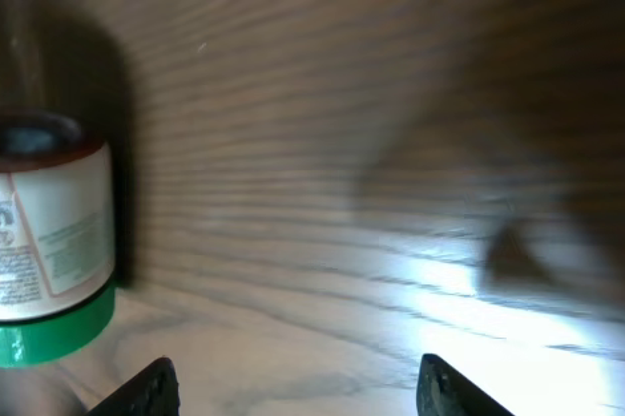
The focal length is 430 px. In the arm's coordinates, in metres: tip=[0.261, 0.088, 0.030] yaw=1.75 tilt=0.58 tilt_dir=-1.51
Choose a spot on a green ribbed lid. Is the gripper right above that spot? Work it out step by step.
Green ribbed lid: pixel (25, 343)
Going straight down, the gripper lands at: (372, 307)
Gap right in the picture ≈ -0.113 m
Gap up in the picture ≈ -0.026 m
Picture right, in the arm's axes = (cos(yaw), sin(yaw)) = (cos(1.75), sin(1.75)) = (-0.178, 0.984)
Picture up, in the arm's axes = (-sin(yaw), cos(yaw)) = (-0.984, -0.178)
Move = gap right × picture right + gap up × picture up = -0.113 × (-0.178, 0.984) + (-0.026) × (-0.984, -0.178) = (0.046, -0.107) m
Target = tip + move = (0.261, 0.088) + (0.046, -0.107) = (0.307, -0.019) m
Length of the move = √(0.046² + (-0.107)²) = 0.116 m
Lined up (within 0.02 m)? 0.116 ≥ 0.02, so no
